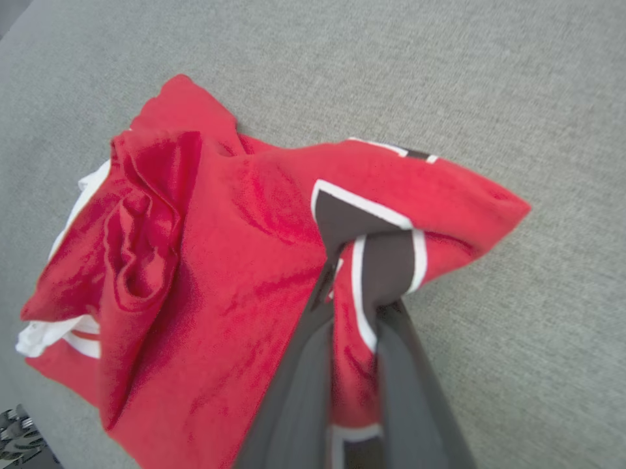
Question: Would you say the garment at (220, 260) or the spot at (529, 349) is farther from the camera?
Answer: the garment at (220, 260)

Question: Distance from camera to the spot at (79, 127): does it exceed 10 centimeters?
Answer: yes

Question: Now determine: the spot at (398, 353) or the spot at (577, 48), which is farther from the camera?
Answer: the spot at (577, 48)

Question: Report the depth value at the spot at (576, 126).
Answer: about 12.8 centimeters

